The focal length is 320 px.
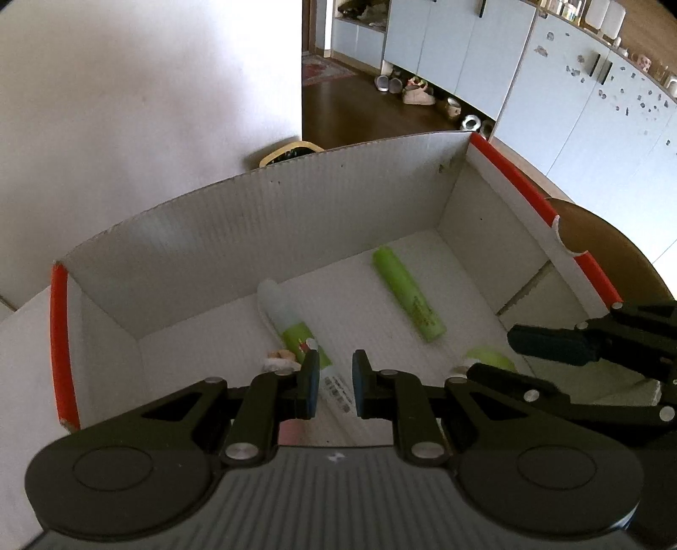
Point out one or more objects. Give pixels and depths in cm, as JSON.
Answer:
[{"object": "glue bottle", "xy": [291, 326], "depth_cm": 20.7}, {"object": "green highlighter", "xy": [408, 294], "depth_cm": 23.1}, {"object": "white corrugated box", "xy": [262, 220], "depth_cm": 17.9}]

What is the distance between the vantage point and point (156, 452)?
53 mm

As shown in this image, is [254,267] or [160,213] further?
[254,267]

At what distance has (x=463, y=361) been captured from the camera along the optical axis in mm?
185

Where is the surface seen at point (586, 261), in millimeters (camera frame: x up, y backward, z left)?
(12, -144, -149)

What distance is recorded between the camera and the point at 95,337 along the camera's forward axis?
0.14 m

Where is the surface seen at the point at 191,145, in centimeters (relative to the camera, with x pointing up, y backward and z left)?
(43.1, -85.8, 45.0)

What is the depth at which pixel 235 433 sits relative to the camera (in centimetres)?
6.7

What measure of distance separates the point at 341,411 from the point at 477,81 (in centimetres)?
197.5

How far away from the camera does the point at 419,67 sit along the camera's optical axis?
67.56 inches

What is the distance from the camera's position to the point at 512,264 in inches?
8.11

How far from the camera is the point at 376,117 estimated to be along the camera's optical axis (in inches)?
68.97

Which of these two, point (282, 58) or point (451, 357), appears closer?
point (451, 357)

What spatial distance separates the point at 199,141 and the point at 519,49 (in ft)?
5.29

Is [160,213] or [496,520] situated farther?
[160,213]

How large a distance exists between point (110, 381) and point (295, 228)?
0.484 feet

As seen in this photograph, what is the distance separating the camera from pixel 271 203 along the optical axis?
17.2cm

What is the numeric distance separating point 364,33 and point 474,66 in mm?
963
